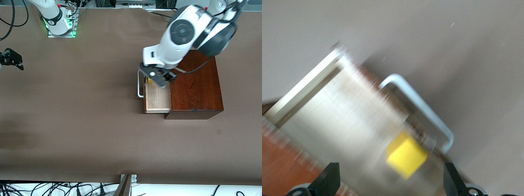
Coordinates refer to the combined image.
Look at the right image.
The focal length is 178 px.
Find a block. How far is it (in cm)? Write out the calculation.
Pixel: (406, 155)
Edges: (391, 142), (417, 168)
Apparent size = sqrt((417 - 391)**2 + (168 - 142)**2) = 37 px
Actual size ~ 6.1 cm
Depth = focal length * actual size / apparent size = 178 * 6.1 / 37 = 29.3 cm
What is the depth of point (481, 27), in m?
0.45
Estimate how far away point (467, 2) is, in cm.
43.1
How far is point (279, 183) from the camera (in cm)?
22.3
